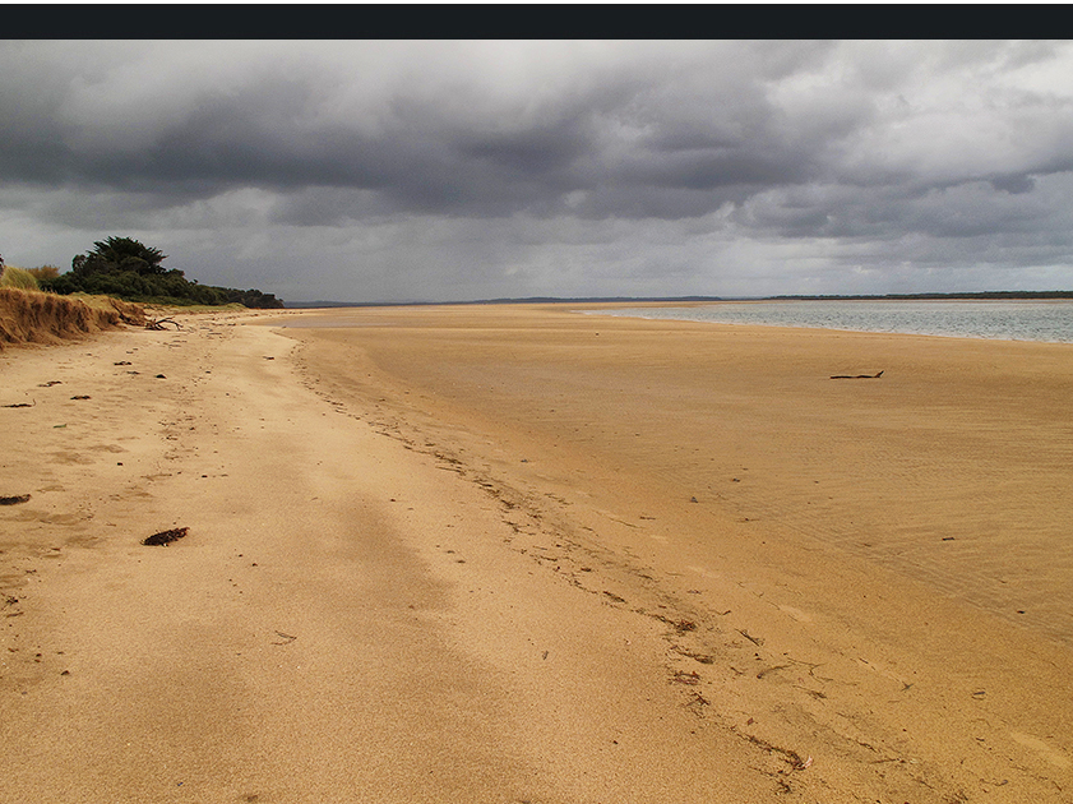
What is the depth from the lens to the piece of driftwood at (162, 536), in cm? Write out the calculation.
Edge pixels: (142, 544), (188, 531)
Actual span across the line of sight ≈ 25.8 cm
Span in pixels = sqrt((188 - 142)^2 + (544 - 531)^2) = 48 px
Focal length ≈ 680 px
Depth = focal length * actual span / span in pixels = 680 * 25.8 / 48 = 365.5 cm
